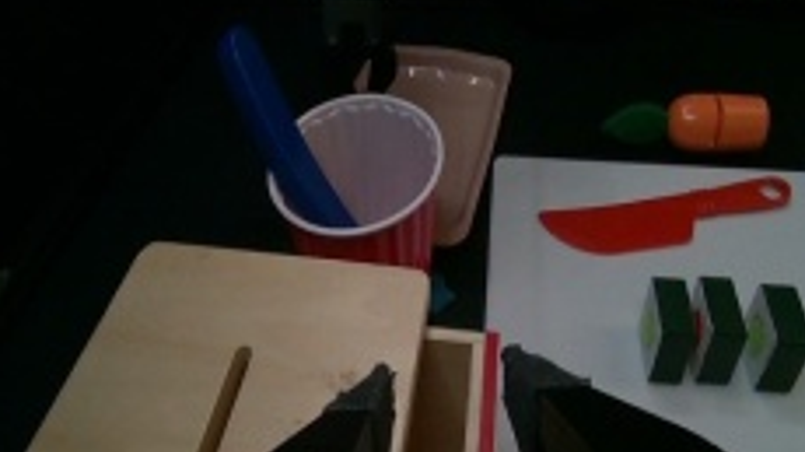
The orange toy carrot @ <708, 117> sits 43.2 centimetres from the camera.
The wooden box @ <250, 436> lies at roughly 20.6 centimetres from the camera.
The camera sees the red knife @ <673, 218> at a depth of 40.8 centimetres.
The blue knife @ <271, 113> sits 28.3 centimetres from the camera.
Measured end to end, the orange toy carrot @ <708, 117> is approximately 12.8 centimetres.
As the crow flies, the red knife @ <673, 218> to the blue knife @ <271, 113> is 29.5 centimetres.
